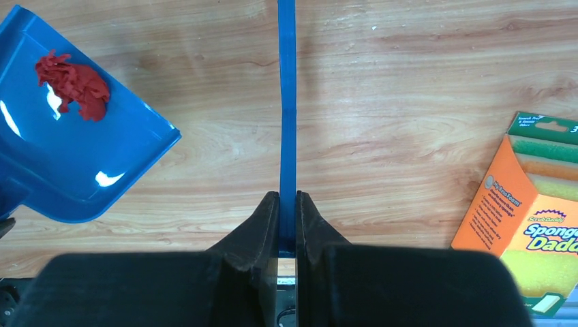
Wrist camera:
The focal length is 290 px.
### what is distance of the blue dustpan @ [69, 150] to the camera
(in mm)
223 mm

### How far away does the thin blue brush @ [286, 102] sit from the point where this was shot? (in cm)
15.1 cm

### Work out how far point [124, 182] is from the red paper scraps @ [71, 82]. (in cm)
7.9 cm

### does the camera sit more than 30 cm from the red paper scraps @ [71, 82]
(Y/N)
N

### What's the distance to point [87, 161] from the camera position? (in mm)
226 mm

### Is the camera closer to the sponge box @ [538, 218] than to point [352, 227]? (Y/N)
Y

